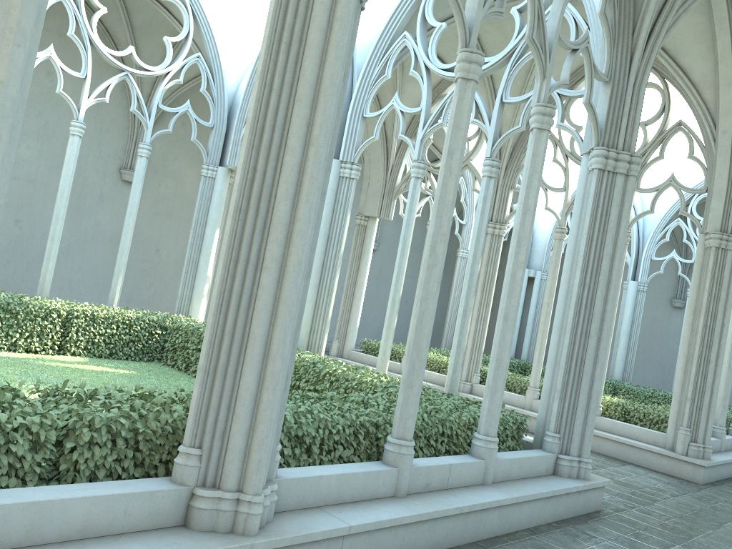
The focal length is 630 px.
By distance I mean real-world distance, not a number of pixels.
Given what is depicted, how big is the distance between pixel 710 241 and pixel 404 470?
26.1ft

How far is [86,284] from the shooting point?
15751mm

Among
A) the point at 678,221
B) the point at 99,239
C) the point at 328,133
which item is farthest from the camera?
the point at 678,221

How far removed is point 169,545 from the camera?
11.2ft

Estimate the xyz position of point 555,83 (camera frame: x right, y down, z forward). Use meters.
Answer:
(1.94, -1.95, 6.47)

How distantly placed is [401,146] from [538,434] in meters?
10.1

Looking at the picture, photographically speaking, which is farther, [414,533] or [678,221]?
[678,221]

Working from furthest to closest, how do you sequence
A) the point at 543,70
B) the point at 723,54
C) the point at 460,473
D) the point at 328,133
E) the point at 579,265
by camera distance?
the point at 723,54
the point at 579,265
the point at 543,70
the point at 460,473
the point at 328,133

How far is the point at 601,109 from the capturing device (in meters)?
7.30

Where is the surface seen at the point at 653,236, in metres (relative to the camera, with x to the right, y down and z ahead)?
(8.95, -1.17, 19.77)

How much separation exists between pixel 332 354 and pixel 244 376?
12.5 m

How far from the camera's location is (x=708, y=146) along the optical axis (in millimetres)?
11089

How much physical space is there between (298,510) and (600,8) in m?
6.11

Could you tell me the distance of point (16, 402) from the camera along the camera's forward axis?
3.66m

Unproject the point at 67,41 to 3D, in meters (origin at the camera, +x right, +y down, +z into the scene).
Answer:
(-7.00, -5.46, 14.88)

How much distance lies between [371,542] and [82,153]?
1378 cm

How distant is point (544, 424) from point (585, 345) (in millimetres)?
1046

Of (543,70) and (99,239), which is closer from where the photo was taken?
(543,70)

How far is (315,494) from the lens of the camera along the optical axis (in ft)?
14.6

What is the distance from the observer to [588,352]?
7.12 m

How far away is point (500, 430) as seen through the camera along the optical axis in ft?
22.8

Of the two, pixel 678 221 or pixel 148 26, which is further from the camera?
pixel 678 221

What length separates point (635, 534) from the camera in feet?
21.5
